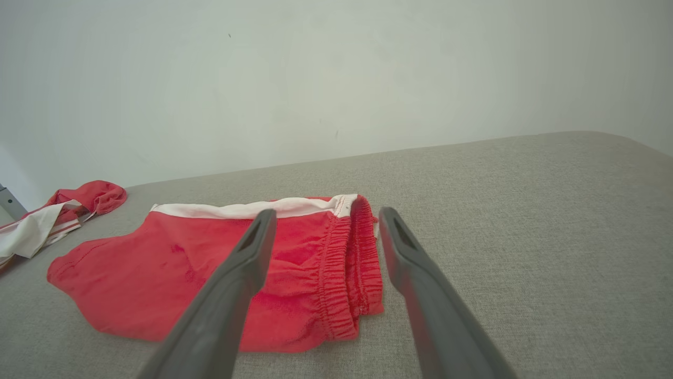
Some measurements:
Is pixel <372, 328> nearer the camera than pixel <391, 19> is?
Options: Yes | No
Answer: Yes
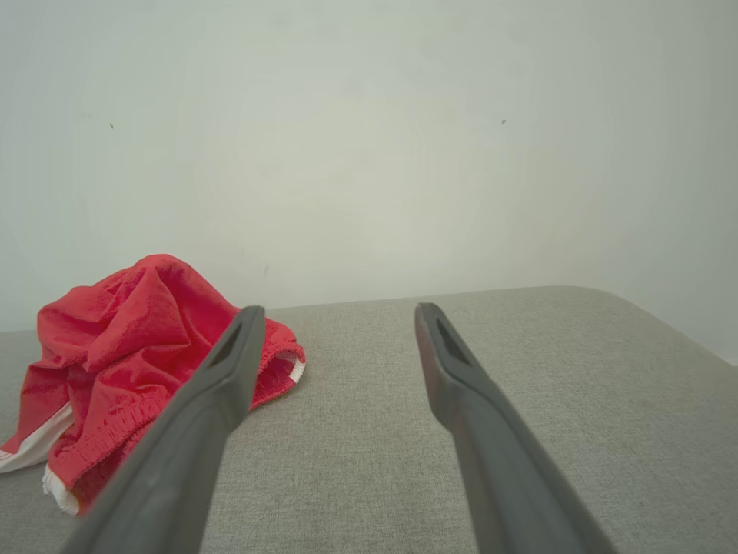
Is pixel <531, 248> nearer the camera than pixel <320, 345> is?
Options: Yes | No
Answer: No
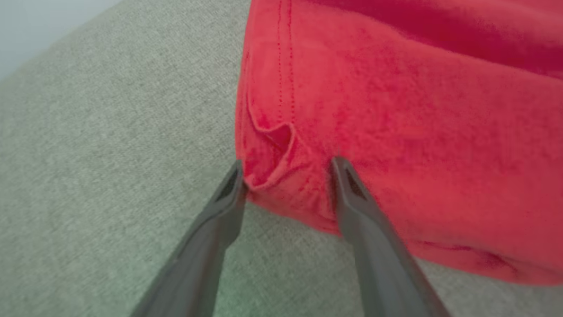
Is pixel <345, 8> nearer the camera than pixel <115, 195> is?
Options: No | Yes
Answer: No
